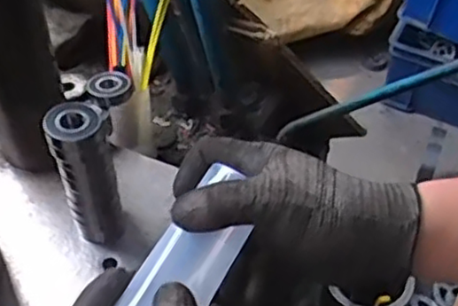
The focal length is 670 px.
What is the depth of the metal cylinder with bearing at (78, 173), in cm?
50.5
